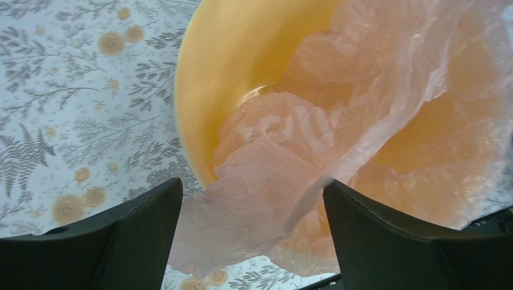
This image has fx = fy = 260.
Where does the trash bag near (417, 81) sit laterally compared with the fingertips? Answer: Maybe 4.6 in to the right.
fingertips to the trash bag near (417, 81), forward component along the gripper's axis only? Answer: About 2.9 in, forward only.
